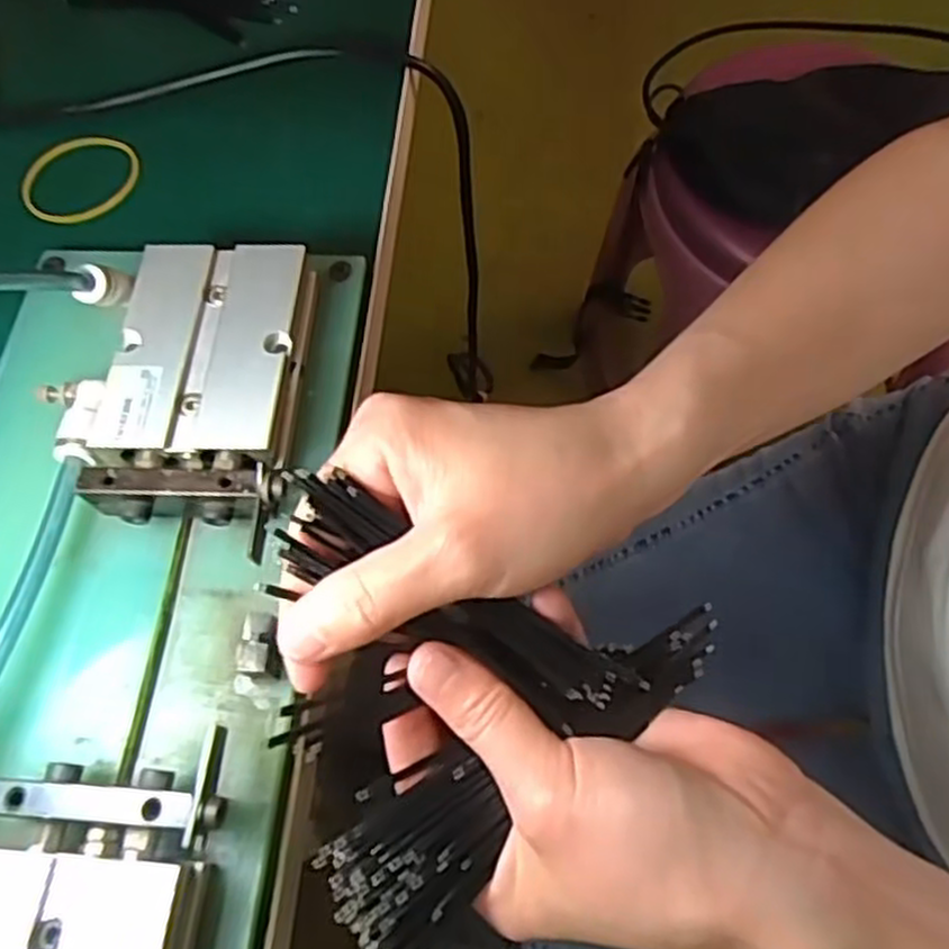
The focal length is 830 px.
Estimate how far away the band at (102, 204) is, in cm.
33.3
